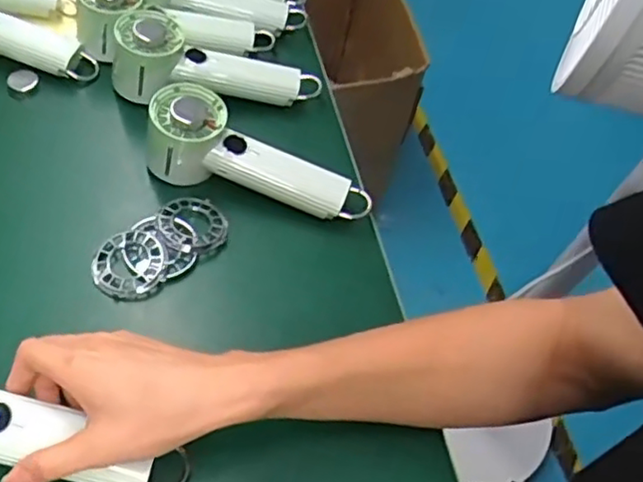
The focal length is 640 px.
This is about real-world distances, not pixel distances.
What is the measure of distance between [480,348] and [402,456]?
8.7 centimetres

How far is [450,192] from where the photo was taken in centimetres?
186.0

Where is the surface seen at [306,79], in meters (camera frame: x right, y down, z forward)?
(-0.016, -0.156, 0.618)

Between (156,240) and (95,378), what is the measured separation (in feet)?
0.53

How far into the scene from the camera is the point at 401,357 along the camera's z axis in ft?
1.31

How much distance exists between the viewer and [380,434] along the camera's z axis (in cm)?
43.1

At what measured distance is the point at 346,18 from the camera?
157.5 cm

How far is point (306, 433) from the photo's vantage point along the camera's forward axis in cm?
42.5

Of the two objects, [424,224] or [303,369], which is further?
[424,224]

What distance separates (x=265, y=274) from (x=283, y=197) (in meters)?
0.07

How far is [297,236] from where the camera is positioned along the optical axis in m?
0.53

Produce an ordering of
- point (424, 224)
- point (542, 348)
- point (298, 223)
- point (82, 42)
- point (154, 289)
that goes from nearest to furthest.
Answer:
point (542, 348), point (154, 289), point (298, 223), point (82, 42), point (424, 224)

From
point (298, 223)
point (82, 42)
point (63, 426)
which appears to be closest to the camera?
point (63, 426)

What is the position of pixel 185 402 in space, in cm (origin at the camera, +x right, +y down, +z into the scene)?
(-7.5, 8.9, 34.6)

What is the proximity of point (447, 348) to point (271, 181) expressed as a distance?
197 millimetres

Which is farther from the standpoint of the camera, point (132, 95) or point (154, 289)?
point (132, 95)

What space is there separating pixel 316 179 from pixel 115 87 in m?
0.22

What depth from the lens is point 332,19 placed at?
1591 millimetres

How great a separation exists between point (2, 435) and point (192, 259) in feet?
0.62

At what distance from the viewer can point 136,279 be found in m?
0.47

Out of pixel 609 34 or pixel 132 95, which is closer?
pixel 609 34

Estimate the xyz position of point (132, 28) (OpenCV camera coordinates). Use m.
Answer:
(-0.170, -0.191, 0.555)

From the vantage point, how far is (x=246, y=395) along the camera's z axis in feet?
1.18
